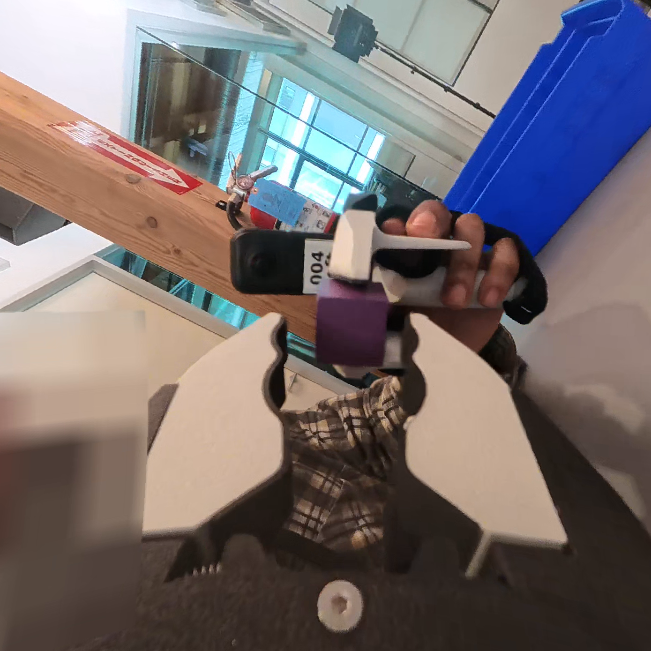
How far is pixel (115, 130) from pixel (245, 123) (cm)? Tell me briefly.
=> Going straight from pixel (115, 130) to pixel (245, 123) covers 220.7 centimetres.
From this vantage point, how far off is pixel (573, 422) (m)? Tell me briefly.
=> The estimated depth of pixel (573, 422) from the camera is 0.267 metres.
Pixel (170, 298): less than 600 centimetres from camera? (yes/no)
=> Yes.
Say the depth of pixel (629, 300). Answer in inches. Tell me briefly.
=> Pixel (629, 300) has a depth from the camera of 10.9 inches.
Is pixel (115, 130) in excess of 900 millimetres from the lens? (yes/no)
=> Yes.
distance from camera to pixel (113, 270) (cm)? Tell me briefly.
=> Seen from the camera, pixel (113, 270) lies at a depth of 241.6 centimetres.
